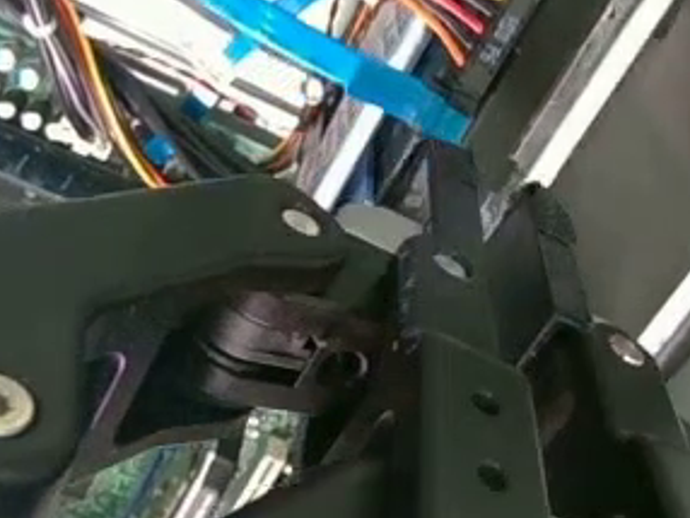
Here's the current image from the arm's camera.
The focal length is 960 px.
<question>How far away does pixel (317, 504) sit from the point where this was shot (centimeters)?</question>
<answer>About 8.1 cm from the camera.</answer>
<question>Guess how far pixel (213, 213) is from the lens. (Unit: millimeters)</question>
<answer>About 108 mm.</answer>
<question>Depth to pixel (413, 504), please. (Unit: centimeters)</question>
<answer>It's roughly 7.7 cm from the lens.</answer>
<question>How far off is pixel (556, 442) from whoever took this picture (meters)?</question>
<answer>0.119 m.</answer>
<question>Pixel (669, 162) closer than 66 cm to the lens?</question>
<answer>yes</answer>
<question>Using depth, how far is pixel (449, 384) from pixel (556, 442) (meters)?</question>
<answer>Estimated: 0.032 m.</answer>
